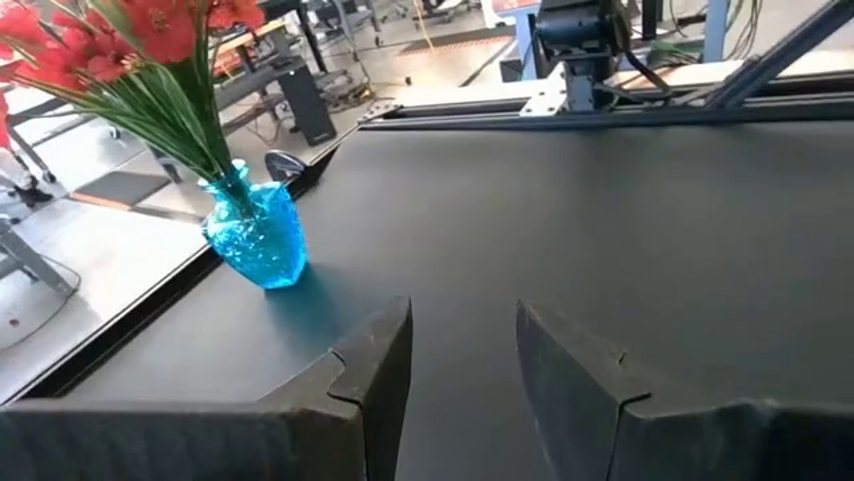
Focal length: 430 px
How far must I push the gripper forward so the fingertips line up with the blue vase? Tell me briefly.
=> About 279 mm, forward only.
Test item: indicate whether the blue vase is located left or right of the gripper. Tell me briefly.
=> I'd say left.
